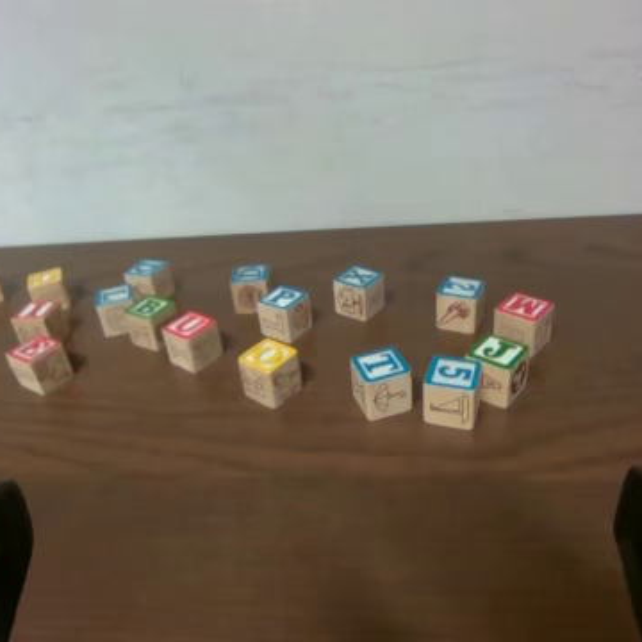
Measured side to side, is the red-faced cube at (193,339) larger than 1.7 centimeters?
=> yep
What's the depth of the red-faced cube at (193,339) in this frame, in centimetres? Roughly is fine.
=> 41 centimeters
